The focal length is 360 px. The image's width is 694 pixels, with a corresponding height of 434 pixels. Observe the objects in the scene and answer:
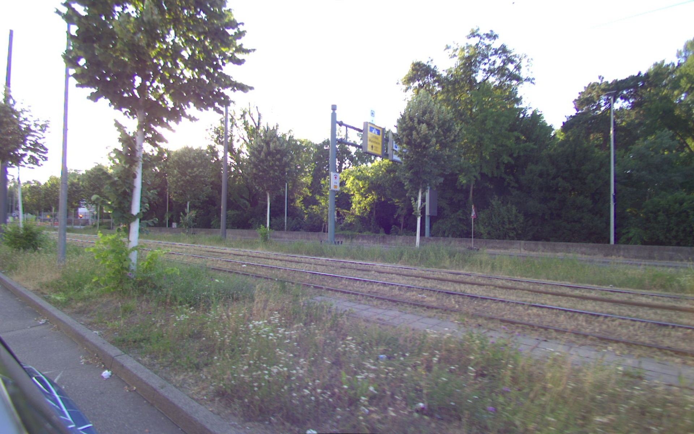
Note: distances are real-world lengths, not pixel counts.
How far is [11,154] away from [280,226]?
86.1 feet

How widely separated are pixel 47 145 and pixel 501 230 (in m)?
24.7

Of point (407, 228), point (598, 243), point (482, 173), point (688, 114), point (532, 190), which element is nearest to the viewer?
point (598, 243)

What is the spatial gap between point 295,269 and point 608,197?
20563mm

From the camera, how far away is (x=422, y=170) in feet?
49.0

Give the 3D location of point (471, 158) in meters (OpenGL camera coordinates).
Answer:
(9.57, 4.09, -26.67)

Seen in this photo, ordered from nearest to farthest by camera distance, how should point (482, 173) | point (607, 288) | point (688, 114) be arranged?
point (607, 288) → point (482, 173) → point (688, 114)

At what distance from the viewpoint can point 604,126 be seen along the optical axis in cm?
4113

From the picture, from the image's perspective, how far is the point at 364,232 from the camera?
108ft

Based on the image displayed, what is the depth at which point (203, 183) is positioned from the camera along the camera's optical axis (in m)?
28.8

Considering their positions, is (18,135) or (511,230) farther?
(511,230)

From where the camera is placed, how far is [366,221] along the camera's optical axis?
32121 millimetres

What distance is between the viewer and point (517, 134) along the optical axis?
24933 mm

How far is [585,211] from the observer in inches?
852

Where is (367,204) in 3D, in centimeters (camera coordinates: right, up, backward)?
(232, 100, -3279)

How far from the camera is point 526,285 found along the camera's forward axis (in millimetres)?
8828

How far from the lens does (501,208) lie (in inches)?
983

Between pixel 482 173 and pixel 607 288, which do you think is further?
pixel 482 173

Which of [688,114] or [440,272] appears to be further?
[688,114]

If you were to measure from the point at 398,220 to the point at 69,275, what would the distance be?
28.8m

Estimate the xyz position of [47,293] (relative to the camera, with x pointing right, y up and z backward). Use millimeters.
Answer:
(-5433, -1403, -6667)

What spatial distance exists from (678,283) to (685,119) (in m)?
41.9

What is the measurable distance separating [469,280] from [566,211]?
17.3m
